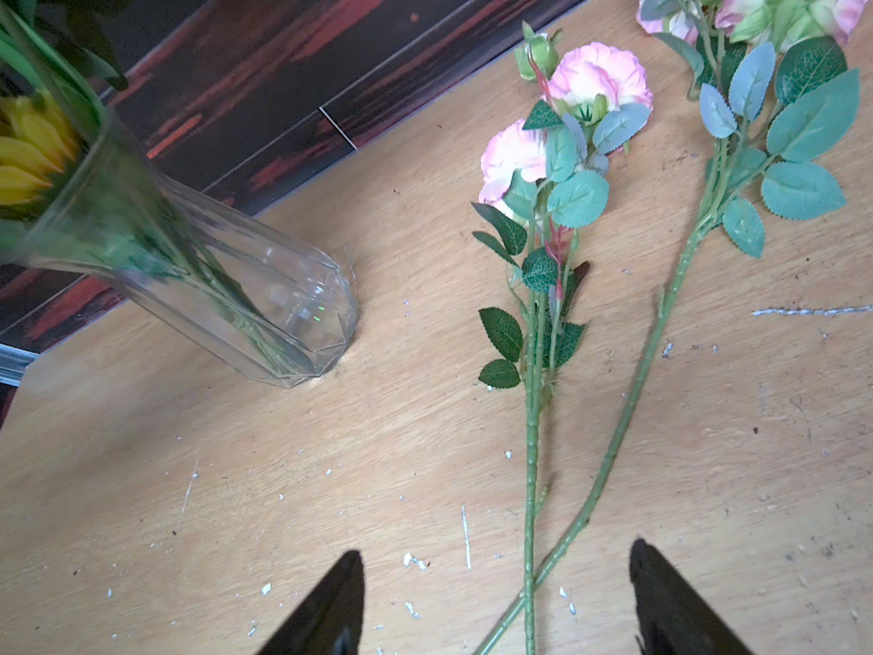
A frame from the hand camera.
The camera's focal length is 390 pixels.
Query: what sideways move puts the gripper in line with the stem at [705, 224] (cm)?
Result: right by 12.0 cm
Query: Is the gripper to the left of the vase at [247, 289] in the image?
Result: no
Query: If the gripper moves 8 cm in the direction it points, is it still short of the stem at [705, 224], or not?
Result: yes
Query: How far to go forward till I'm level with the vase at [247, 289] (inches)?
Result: 7.7 in
